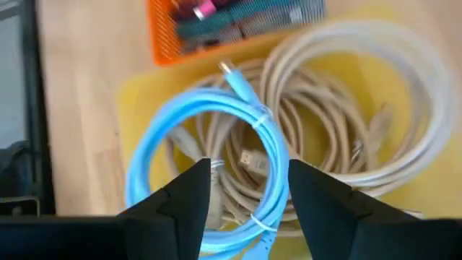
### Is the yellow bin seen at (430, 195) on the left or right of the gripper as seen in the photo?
Right.

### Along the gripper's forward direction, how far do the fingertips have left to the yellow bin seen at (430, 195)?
Approx. 2.8 inches.

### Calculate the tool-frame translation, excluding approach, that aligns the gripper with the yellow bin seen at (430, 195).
6.3 inches to the right and 2.6 inches down.

